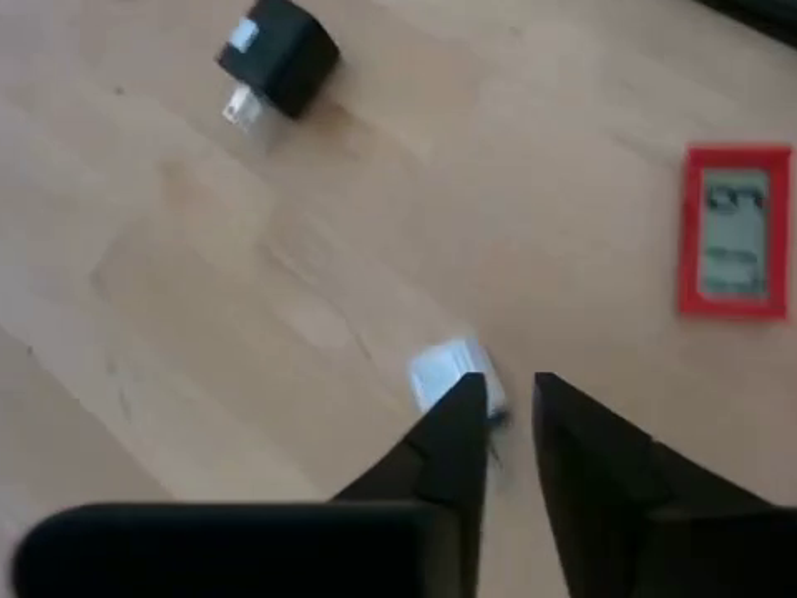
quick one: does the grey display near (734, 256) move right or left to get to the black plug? left
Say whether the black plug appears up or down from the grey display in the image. up
